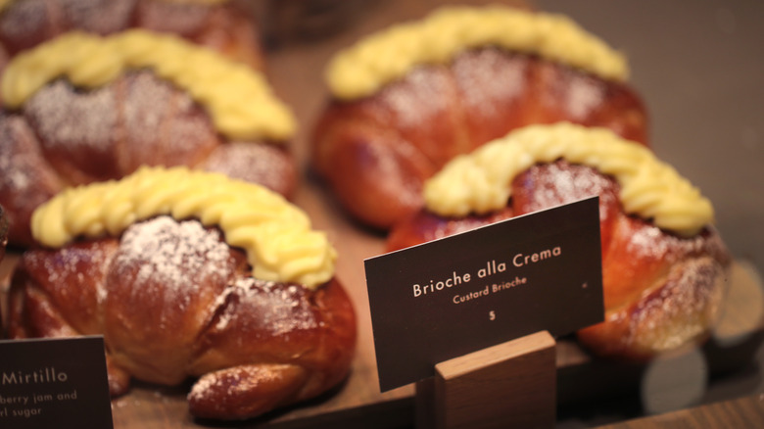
Q: What would a ruler say the black placard located at (484, 289) is, lengthwise?
A: About 0.077 metres.
Q: Guess the length of the blurred pastry in background located at (457, 99).
A: About 0.143 metres.
Q: How long is the brioche pastry located at (191, 290) in actual size?
A: About 0.114 metres.
Q: Need the farther of the brioche pastry located at (191, 290) and the blurred pastry in background located at (457, 99) from the camera.
A: The blurred pastry in background.
